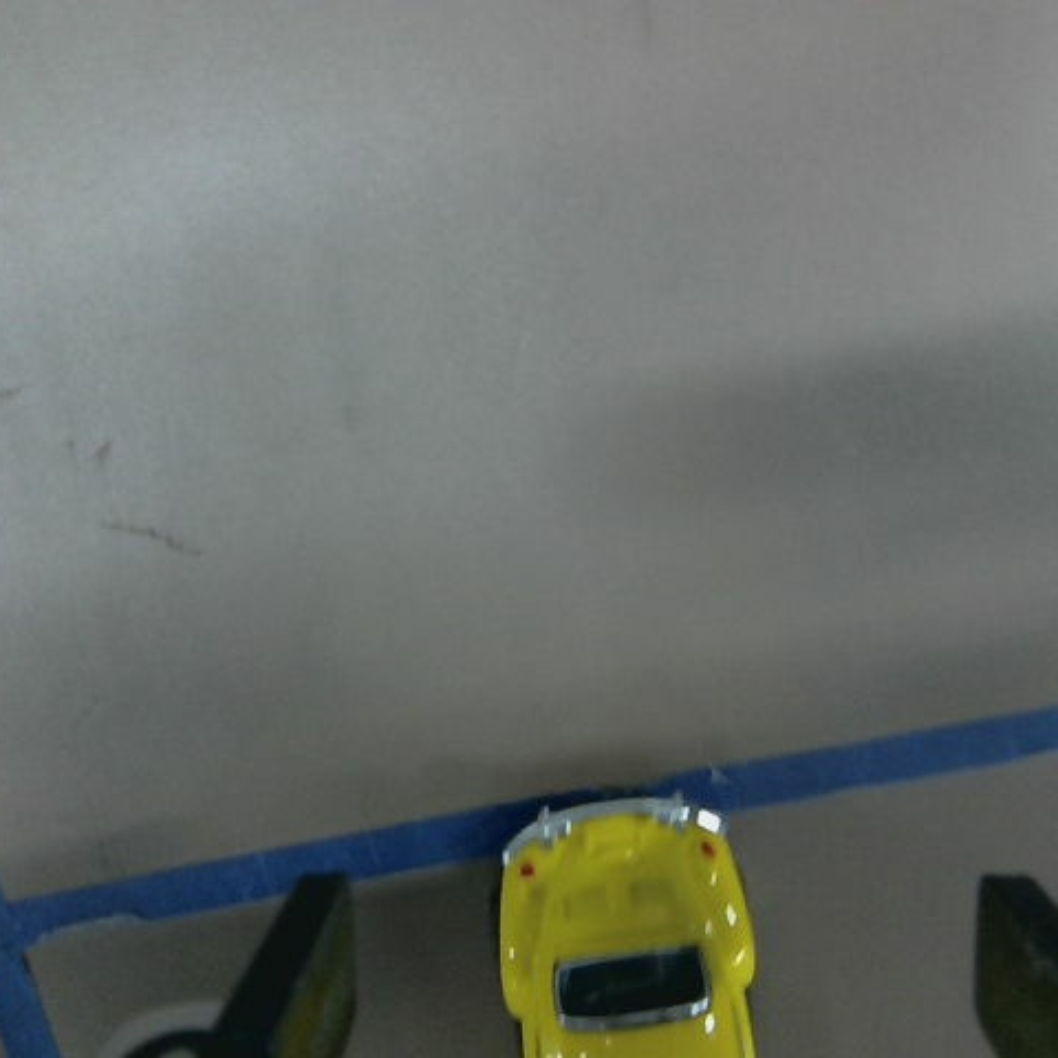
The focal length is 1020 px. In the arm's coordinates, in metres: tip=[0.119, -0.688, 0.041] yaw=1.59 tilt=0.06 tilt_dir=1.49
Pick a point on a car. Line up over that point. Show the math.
Car: at (627, 948)
Spot straight below the gripper: (640, 841)
Offset right in the image ≈ -0.003 m
Offset up in the image ≈ -0.013 m
Image right, in the arm's axes = (cos(yaw), sin(yaw)) = (cos(1.59), sin(1.59)) = (-0.019, 1.000)
Image up, in the arm's axes = (-sin(yaw), cos(yaw)) = (-1.000, -0.019)
Move = offset right * image right + offset up * image up = -0.003 * (-0.019, 1.000) + (-0.013) * (-1.000, -0.019) = (0.013, -0.003) m
New position = tip + move = (0.119, -0.688) + (0.013, -0.003) = (0.132, -0.691) m
Distance to move = sqrt(0.013^2 + (-0.003)^2) = 0.013 m
Lined up already (within 0.02 m)? 0.013 < 0.02, so yes
